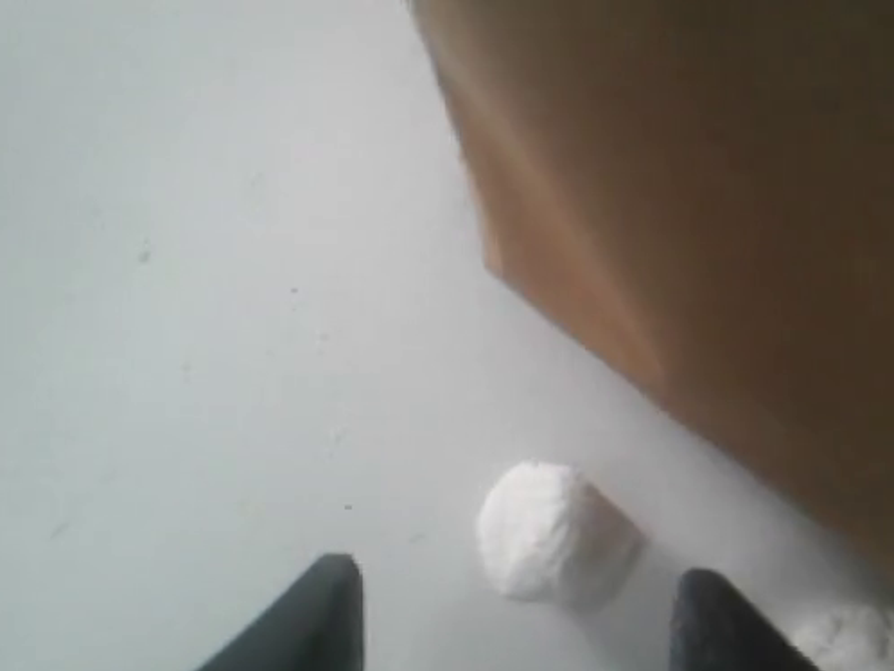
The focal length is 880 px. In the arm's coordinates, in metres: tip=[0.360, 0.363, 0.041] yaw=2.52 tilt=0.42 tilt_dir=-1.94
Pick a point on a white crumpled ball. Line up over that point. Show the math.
White crumpled ball: pixel (559, 530)
Spot straight below the gripper: (525, 606)
Error right in the image ≈ 0.005 m
Error up in the image ≈ 0.012 m
Image right, in the arm's axes = (cos(yaw), sin(yaw)) = (cos(2.52), sin(2.52)) = (-0.813, 0.582)
Image up, in the arm's axes = (-sin(yaw), cos(yaw)) = (-0.582, -0.813)
Move = error right × image right + error up × image up = 0.005 × (-0.813, 0.582) + 0.012 × (-0.582, -0.813) = (-0.011, -0.007) m
New position = tip + move = (0.360, 0.363) + (-0.011, -0.007) = (0.349, 0.356) m
Distance to move = √((-0.011)² + (-0.007)²) = 0.013 m
Lined up before the move (within 0.02 m)? 0.013 < 0.02, so yes
